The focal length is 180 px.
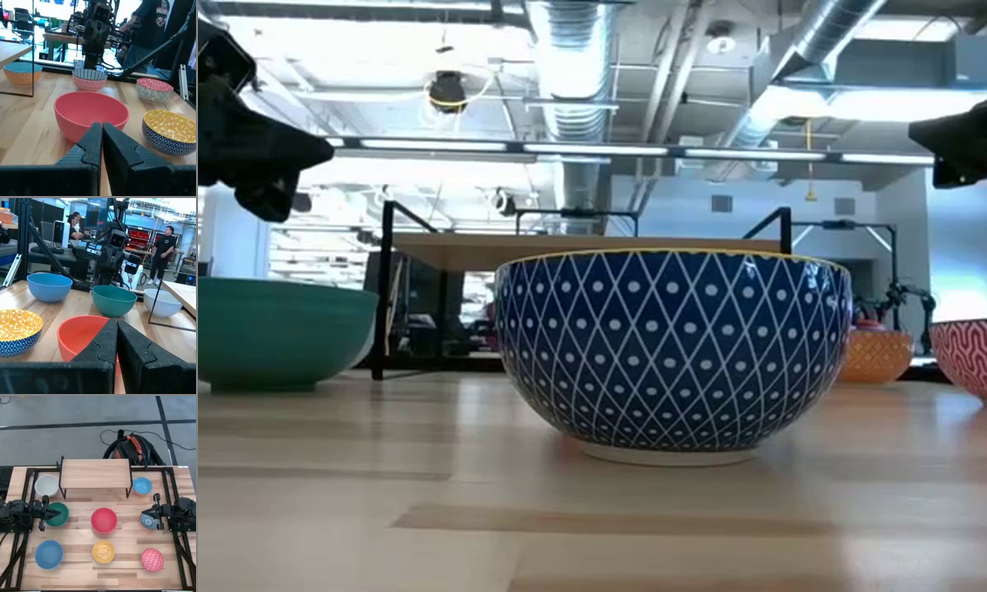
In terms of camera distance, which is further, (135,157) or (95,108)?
(95,108)

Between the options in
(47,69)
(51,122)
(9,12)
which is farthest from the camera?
(9,12)

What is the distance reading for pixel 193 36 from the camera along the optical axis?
0.699 meters

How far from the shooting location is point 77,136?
1.011 ft

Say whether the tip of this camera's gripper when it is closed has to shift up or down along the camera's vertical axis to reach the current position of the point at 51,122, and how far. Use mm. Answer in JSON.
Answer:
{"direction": "down", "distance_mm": 37}

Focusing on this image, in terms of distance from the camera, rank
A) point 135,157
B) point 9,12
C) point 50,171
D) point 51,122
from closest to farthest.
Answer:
point 50,171, point 135,157, point 51,122, point 9,12

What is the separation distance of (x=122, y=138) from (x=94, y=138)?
13 millimetres

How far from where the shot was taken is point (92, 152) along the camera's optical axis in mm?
67

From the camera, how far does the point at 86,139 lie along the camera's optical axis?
80mm

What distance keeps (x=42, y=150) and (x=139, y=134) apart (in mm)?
226

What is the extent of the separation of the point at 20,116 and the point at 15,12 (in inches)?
149.01

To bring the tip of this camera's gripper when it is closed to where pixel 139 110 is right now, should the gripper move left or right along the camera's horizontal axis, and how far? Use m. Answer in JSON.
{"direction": "right", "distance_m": 0.122}

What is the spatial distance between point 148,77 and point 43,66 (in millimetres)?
490

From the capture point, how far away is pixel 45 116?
0.431 metres

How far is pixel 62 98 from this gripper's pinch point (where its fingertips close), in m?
0.282

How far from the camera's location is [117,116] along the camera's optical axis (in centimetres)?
38.7

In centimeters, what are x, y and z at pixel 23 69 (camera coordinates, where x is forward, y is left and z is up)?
(57.2, 24.9, 9.5)

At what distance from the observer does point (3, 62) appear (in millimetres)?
299

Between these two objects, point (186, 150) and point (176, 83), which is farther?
point (176, 83)

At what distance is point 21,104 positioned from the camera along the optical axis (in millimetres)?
462

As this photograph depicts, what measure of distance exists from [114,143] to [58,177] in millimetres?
45

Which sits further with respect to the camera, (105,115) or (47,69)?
(47,69)

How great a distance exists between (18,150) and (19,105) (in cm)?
17.5

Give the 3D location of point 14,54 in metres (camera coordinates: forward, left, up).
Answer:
(0.344, 0.169, 0.088)

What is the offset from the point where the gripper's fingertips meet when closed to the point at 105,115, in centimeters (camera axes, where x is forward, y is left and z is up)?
(30.2, -1.5, -2.1)

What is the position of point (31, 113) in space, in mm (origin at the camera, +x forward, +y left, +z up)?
(433, 168, -38)

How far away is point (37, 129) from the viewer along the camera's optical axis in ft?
1.228
